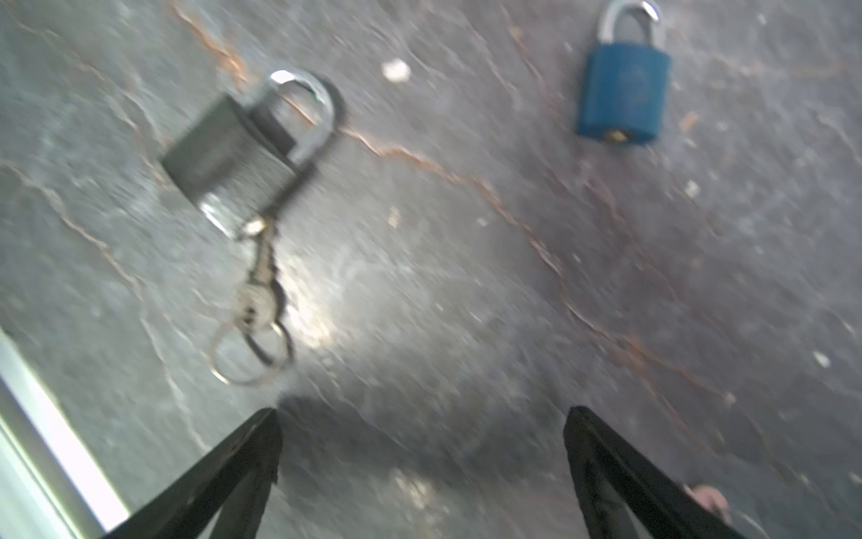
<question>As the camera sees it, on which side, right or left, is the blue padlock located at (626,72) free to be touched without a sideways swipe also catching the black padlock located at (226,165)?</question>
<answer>right</answer>
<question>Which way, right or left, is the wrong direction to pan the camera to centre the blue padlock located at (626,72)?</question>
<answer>left</answer>
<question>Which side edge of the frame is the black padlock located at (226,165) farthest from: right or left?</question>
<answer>right</answer>
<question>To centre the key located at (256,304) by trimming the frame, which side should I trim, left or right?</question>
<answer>right</answer>
